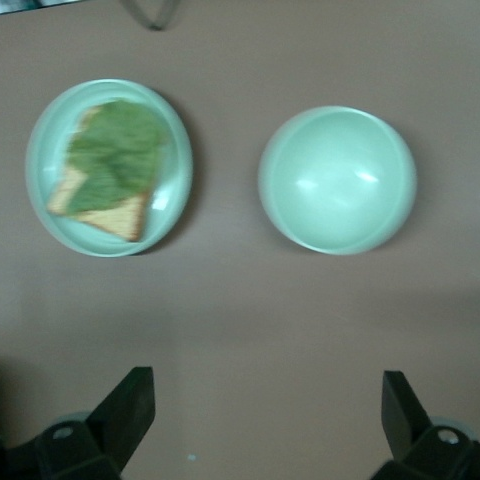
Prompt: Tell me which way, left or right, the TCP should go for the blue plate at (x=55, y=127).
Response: left

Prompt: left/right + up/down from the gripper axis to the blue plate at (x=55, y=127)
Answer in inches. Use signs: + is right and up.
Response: -11, 7

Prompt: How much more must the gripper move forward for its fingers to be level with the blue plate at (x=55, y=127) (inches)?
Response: 12

